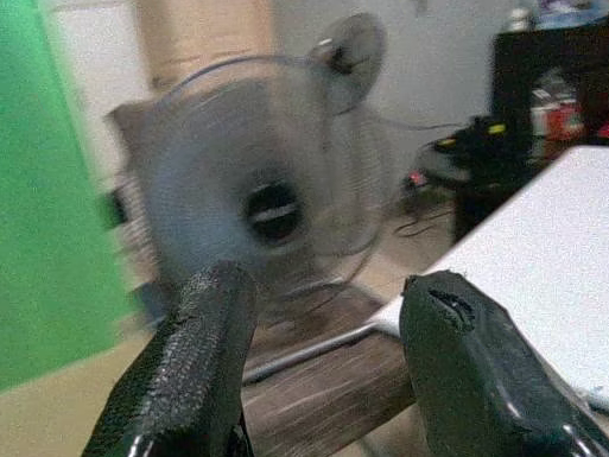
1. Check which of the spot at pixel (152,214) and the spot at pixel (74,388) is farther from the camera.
The spot at pixel (152,214)
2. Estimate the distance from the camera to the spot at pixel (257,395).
0.747 meters
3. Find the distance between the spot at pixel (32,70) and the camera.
0.338 meters
